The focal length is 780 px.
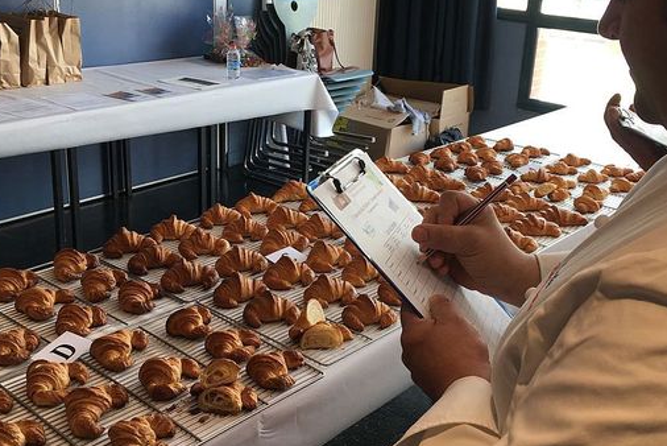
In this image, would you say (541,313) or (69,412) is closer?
(541,313)

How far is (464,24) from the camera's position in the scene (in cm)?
536

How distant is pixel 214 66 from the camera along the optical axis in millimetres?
3984

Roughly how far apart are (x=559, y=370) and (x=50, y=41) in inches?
122

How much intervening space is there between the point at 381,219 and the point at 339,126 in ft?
12.0

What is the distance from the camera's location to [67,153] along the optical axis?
315 centimetres

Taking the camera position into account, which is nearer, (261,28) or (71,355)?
(71,355)

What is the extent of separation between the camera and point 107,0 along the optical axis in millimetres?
3902

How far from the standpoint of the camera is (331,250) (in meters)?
1.75

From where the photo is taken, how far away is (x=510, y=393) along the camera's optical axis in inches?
29.0

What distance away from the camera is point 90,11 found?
3.84 metres

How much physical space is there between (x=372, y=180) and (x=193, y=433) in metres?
0.48

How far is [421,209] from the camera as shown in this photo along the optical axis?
6.85ft

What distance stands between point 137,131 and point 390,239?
7.04 ft

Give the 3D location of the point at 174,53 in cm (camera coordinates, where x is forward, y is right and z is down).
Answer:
(428, -86, -92)

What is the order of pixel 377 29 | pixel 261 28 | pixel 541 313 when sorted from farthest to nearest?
pixel 377 29 → pixel 261 28 → pixel 541 313

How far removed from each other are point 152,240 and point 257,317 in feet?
1.34

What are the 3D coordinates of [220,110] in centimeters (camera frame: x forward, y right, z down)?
(347, -50, -50)

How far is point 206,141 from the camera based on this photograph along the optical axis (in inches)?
146

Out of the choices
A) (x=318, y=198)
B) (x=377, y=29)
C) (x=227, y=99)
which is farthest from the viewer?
(x=377, y=29)

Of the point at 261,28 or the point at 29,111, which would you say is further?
the point at 261,28

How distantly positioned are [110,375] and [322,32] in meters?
3.28

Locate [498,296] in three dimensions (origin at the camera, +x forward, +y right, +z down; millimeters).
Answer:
(1221, 260, 115)
